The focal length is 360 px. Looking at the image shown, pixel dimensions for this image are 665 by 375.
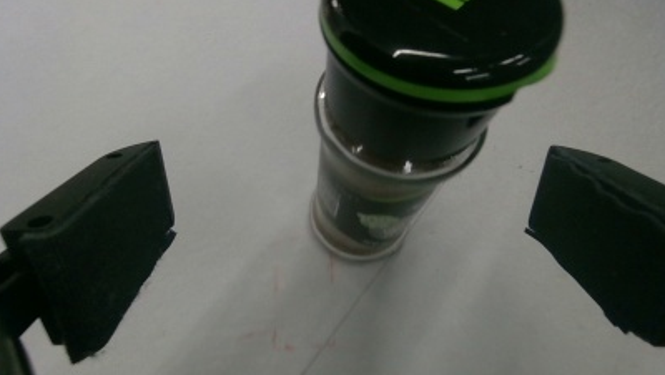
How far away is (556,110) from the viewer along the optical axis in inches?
7.53

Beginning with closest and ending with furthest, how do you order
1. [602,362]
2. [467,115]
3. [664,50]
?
[467,115] → [602,362] → [664,50]

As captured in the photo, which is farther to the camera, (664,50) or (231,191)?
(664,50)

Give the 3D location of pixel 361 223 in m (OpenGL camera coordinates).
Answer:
(0.009, -0.011, -0.111)

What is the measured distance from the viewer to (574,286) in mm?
150

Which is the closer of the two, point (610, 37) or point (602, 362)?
point (602, 362)

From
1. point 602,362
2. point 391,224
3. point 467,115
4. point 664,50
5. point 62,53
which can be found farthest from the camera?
point 664,50

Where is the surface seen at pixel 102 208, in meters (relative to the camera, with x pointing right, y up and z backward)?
(-0.041, -0.004, -0.063)

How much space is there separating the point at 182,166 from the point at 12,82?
10.0 centimetres

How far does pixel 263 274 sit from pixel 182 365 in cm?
4.3

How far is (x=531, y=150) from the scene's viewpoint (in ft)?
0.59

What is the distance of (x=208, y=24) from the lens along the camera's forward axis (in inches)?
7.94

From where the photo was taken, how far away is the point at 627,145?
7.26 inches

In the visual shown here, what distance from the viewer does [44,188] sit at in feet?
0.50

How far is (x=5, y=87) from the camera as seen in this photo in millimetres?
174

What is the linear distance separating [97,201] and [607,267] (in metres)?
0.09

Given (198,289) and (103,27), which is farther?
(103,27)

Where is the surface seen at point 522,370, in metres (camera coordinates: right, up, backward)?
(0.072, -0.069, -0.135)

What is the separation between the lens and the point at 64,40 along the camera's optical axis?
190 millimetres

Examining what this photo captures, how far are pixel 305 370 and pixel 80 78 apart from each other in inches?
6.92

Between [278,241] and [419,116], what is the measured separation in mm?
101

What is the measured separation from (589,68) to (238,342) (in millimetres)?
233

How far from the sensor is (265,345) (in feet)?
0.43
